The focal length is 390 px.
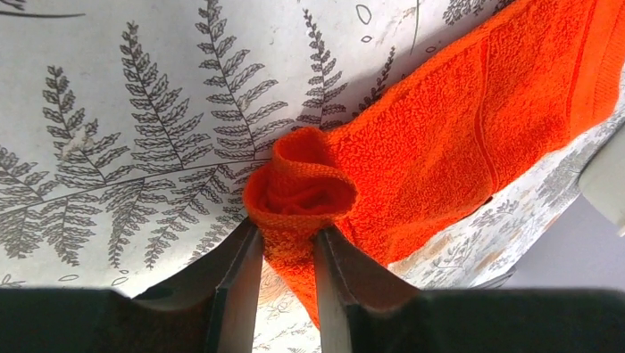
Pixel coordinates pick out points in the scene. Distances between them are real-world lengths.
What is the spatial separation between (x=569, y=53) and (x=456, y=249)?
0.229m

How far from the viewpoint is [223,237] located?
0.145m

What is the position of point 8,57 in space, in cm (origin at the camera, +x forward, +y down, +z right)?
(6.9, -2.3, -5.8)

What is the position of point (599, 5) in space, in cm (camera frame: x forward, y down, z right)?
(18.0, -7.9, 13.2)

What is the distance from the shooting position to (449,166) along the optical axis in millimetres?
185

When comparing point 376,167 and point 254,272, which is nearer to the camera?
point 254,272

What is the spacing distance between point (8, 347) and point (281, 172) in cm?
9.8

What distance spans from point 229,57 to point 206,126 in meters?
0.021

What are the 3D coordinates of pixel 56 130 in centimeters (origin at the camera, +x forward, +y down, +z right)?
(8.3, -1.0, -5.8)

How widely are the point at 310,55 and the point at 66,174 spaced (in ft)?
0.241

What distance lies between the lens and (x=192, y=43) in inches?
3.53

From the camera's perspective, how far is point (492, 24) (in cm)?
15.1

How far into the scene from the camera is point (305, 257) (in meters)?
0.144

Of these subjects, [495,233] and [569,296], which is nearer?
[569,296]

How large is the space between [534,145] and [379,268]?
17.1 cm

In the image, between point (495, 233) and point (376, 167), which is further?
point (495, 233)

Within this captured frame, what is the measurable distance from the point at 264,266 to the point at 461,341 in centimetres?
15.1

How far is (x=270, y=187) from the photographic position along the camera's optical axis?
132 millimetres

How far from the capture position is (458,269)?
1.470ft

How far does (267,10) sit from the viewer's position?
0.316ft

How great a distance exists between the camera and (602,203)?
1.658 ft

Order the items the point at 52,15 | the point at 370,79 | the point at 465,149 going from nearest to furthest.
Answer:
the point at 52,15, the point at 370,79, the point at 465,149

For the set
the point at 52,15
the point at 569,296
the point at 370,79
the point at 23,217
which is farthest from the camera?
the point at 370,79
